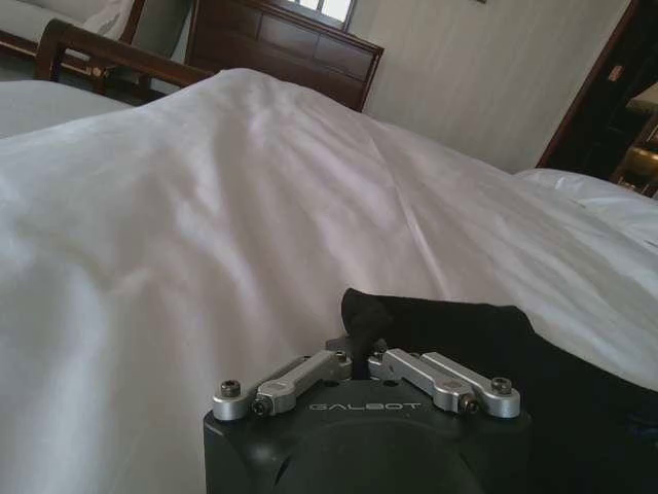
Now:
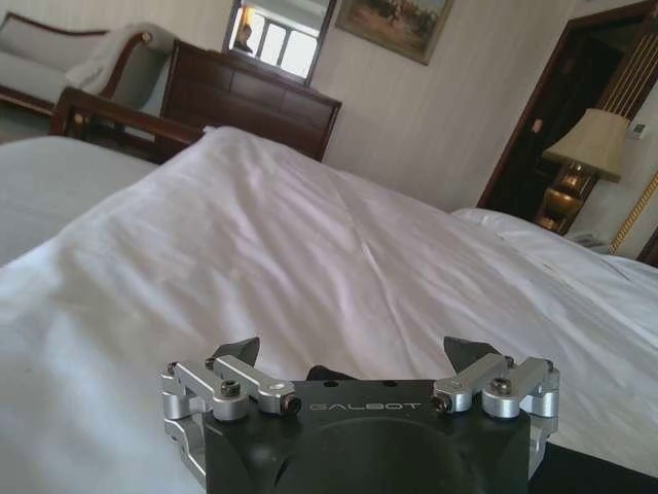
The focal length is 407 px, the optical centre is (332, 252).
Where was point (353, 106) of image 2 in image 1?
[397, 53]
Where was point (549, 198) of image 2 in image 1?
[632, 157]
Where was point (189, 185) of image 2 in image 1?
[147, 123]
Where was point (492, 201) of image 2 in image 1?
[556, 161]
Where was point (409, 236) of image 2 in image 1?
[473, 202]
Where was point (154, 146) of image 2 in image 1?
hidden
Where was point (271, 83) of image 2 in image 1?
[304, 28]
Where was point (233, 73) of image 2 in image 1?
[261, 17]
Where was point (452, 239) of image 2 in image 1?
[528, 207]
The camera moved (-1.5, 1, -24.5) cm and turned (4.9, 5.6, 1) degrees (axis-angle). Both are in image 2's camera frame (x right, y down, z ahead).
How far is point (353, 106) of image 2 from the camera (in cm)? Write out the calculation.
In image 1: (397, 53)
Lens distortion: small
Corrected for the turn = (397, 53) rotated by (-4.9, -5.6, -1) degrees = (352, 96)
Shift in y = 96 − 106 = -10 px
Pixels from centre = 96 − 252 = -156 px
Depth = (focal length × move down − pixels from centre × move ahead) / shift = (407 × 1 − (-156) × (-24.5)) / (-10) = (407 − 3822) / (-10) = -3415 / (-10) = 341.5 cm
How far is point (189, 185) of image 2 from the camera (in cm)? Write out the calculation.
In image 1: (147, 123)
Lens distortion: small
Corrected for the turn = (147, 123) rotated by (-4.9, -5.6, -1) degrees = (100, 159)
Shift in x = 100 − 189 = -89 px
Pixels from centre = 100 − 332 = -232 px
Depth = (focal length × move right − pixels from centre × move ahead) / shift = (407 × (-1.5) − (-232) × (-24.5)) / (-89) = (-610.5 − 5684) / (-89) = -6294.5 / (-89) = 70.7 cm
